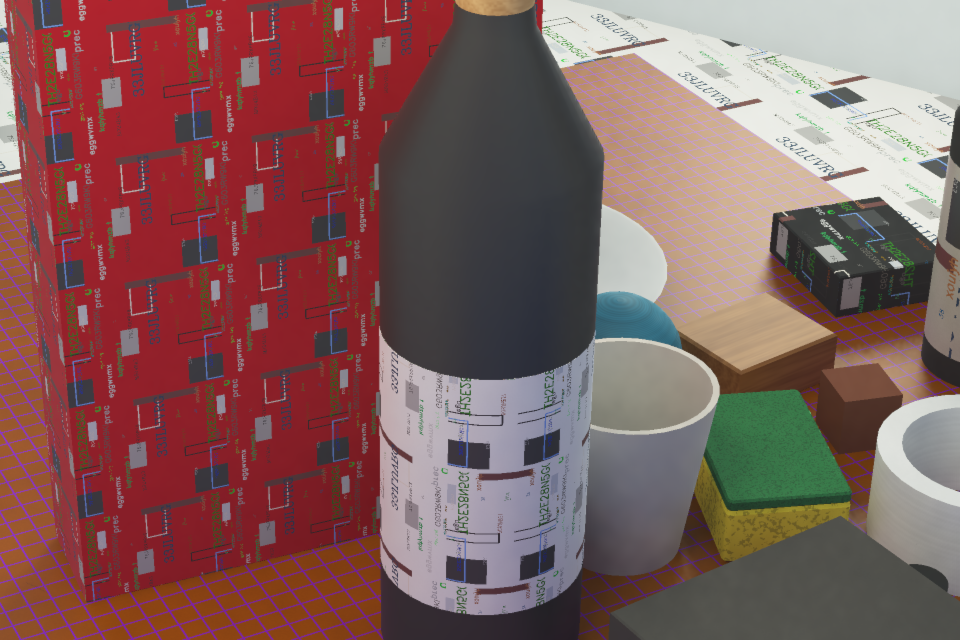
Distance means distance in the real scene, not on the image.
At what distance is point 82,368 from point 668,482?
26.2 centimetres

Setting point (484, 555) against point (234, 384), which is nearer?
point (484, 555)

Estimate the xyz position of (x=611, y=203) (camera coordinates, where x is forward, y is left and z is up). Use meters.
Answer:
(1.319, -0.080, 0.071)

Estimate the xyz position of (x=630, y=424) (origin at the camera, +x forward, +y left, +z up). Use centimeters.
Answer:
(102.5, -7.1, -4.9)

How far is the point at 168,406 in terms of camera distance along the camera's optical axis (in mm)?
938

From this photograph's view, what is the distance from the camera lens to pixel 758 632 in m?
0.889

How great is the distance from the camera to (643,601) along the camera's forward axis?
0.906m

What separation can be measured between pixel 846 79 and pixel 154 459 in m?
3.016

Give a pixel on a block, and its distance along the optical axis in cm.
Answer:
[760,346], 112.0 cm

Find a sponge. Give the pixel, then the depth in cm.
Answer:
(766, 473), 100.7 cm

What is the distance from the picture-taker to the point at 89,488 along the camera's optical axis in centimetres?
94.1

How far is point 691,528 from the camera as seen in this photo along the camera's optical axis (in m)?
1.029

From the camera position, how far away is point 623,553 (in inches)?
38.83

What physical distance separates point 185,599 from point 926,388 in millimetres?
413

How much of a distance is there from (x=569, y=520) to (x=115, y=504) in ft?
0.665

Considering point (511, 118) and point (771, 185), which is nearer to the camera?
point (511, 118)

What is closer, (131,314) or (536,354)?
(536,354)

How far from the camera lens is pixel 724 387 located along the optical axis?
1112mm

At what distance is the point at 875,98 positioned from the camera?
375.1 cm
